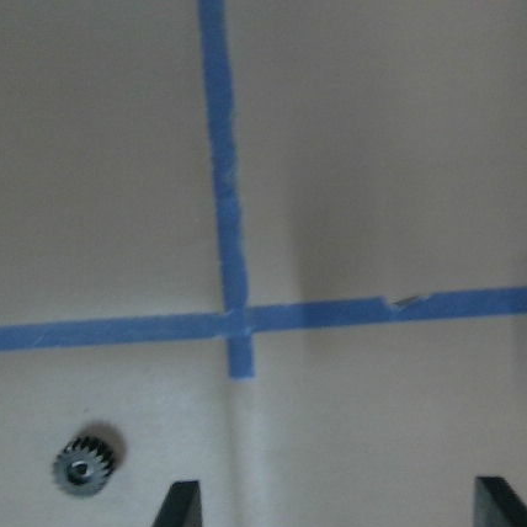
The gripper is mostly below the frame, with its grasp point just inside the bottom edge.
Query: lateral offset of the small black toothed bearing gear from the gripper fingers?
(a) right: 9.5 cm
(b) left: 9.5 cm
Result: b
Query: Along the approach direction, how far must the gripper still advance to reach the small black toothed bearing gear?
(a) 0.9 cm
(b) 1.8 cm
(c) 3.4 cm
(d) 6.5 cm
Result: d
